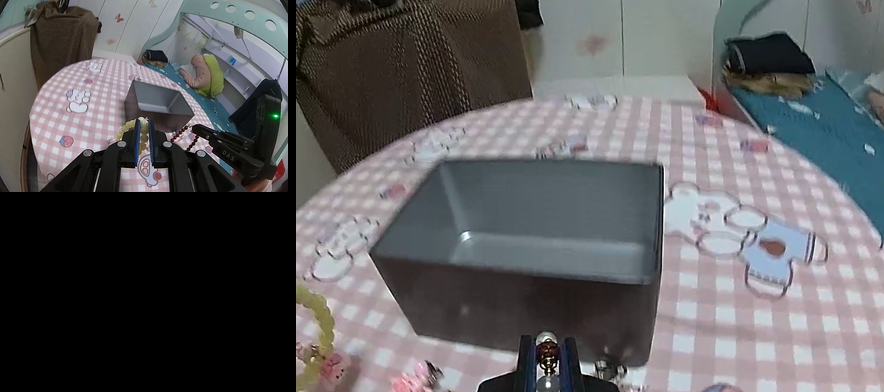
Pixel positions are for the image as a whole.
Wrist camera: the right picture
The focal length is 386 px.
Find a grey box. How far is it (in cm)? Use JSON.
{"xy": [542, 277], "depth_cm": 15.8}
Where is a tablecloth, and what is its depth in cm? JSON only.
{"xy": [759, 346], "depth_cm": 18.6}
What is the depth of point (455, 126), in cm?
45.3
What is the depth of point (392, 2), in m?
1.117
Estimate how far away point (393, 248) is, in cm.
20.2
